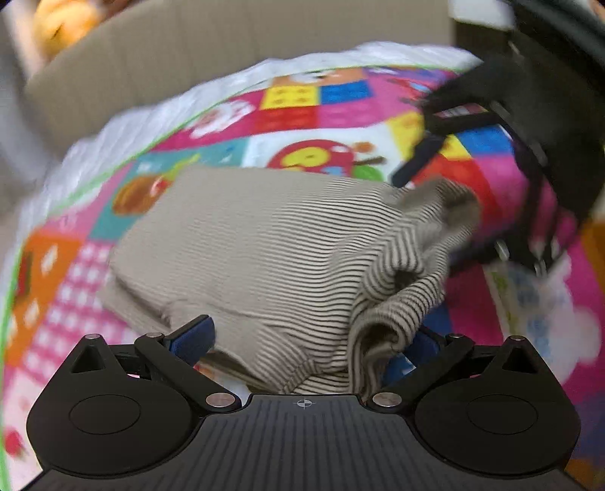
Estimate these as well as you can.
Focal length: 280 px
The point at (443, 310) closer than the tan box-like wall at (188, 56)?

Yes.

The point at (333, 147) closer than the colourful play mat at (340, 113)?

Yes.

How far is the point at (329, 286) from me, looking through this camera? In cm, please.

Approximately 18.0 centimeters.

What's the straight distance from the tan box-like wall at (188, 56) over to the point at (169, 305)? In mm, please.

Approximately 765 millimeters.

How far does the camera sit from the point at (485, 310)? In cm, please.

Approximately 18.4 centimeters.

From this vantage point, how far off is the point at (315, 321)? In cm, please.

Approximately 16.5 centimeters.

